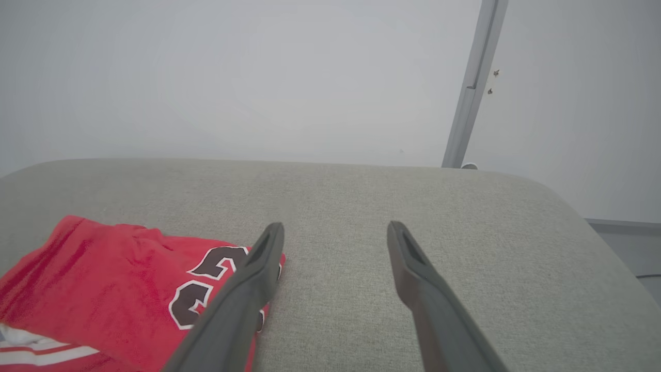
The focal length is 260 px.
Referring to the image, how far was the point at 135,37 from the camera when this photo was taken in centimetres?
52.3

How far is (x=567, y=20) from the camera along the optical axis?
50.1cm

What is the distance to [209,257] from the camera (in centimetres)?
23.2

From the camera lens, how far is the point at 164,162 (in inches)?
19.15

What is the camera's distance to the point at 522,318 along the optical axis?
225mm

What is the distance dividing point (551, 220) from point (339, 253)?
0.291 metres

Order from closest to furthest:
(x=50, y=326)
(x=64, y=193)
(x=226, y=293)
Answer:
(x=226, y=293)
(x=50, y=326)
(x=64, y=193)

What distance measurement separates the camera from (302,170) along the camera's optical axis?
1.435 ft

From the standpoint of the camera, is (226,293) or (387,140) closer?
(226,293)

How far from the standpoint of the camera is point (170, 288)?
0.668 ft

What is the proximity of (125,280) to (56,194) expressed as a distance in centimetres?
35.2

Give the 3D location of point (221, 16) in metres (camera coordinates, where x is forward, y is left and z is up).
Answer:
(0.492, 0.214, 0.333)

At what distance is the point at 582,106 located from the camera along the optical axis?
0.588m

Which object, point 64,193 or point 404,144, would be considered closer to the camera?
point 64,193

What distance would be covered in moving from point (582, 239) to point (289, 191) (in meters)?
0.382

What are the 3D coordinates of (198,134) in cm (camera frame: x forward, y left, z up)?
(64.3, 33.4, 13.1)

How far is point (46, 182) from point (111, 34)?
33.0cm

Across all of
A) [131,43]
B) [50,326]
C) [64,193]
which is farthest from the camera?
[131,43]

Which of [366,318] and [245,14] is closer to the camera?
[366,318]

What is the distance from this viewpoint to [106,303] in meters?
0.193

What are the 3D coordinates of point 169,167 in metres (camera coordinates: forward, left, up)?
(0.461, 0.293, 0.035)

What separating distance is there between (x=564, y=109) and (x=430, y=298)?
777 mm

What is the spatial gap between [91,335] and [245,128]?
0.512 metres
